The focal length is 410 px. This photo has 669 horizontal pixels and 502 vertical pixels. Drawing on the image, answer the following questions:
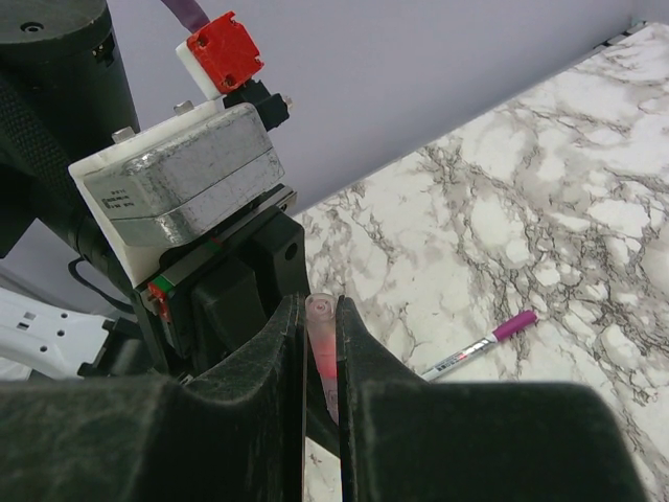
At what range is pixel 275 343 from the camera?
9.7 cm

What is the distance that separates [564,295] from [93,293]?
2.351 ft

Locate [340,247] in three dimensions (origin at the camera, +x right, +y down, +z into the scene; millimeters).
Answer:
(4, -9, 564)

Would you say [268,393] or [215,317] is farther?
[215,317]

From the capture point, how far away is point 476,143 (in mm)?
575

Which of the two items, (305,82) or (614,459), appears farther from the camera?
(305,82)

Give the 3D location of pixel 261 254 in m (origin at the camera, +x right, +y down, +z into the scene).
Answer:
(-0.030, 0.000, 0.162)

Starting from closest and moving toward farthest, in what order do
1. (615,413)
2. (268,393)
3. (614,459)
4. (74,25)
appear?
(614,459) < (268,393) < (74,25) < (615,413)

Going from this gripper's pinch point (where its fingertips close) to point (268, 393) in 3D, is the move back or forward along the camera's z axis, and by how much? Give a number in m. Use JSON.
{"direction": "back", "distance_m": 0.083}

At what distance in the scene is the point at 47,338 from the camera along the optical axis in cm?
37.0

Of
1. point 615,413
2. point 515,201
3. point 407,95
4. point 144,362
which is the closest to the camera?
point 615,413

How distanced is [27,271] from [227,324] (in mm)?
675

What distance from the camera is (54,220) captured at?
0.193 metres

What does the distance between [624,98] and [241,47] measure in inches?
22.22

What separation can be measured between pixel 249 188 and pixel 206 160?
1.4cm

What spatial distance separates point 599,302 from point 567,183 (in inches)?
6.31

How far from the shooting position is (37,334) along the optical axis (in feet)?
1.202

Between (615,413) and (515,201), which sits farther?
(515,201)

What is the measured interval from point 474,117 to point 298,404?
0.659m

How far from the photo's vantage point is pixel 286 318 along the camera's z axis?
0.385 ft

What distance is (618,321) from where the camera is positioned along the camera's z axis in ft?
1.158

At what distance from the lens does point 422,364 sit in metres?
0.408

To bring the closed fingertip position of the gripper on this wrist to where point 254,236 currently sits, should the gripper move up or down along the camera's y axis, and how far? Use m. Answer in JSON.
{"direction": "up", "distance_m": 0.026}

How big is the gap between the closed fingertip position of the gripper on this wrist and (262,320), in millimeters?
31

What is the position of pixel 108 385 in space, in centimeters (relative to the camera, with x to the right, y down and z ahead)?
(-2.0, 1.1, 3.5)

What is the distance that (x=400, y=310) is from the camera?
459 mm

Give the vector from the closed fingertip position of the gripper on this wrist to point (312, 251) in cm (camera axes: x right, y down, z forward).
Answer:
(-3.0, -2.3, 43.3)
